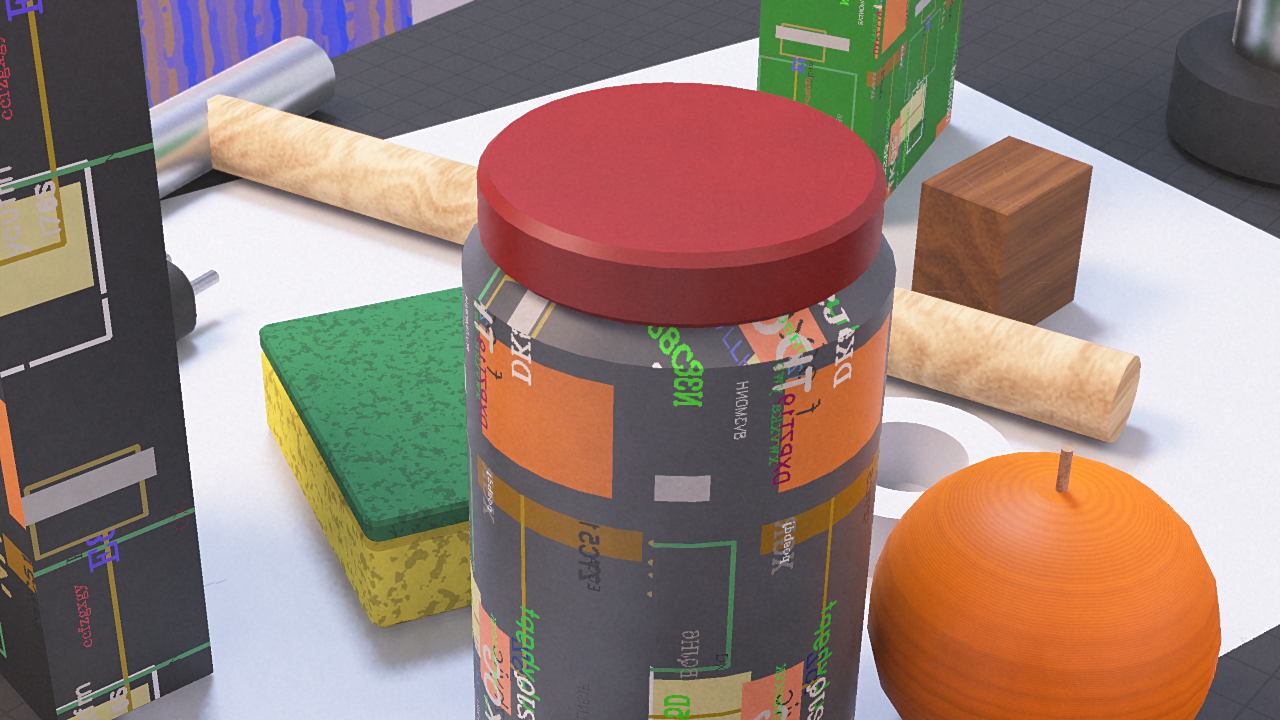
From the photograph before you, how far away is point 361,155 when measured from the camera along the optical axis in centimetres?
66.1

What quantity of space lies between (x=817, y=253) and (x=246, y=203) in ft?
1.18

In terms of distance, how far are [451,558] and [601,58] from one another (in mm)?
342

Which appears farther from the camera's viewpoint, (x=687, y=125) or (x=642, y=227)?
(x=687, y=125)

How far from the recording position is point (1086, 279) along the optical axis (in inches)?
25.53

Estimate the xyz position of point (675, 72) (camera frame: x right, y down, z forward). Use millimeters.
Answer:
(13, -108, 780)

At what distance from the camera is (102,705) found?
1.513ft

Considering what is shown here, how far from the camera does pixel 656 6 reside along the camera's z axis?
0.84 meters

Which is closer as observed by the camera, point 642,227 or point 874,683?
point 642,227

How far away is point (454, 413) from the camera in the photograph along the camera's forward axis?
517 millimetres

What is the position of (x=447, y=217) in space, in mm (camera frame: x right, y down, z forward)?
(-60, -44, 645)

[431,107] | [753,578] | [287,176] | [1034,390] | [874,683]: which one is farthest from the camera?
[431,107]

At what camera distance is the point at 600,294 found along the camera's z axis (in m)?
0.36

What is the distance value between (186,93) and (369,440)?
0.758ft

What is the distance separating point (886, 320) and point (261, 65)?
0.38 metres

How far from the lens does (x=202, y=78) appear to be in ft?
6.17

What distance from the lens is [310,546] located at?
1.714 feet

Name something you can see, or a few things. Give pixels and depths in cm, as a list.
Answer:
- jar (673,406): 36.6 cm
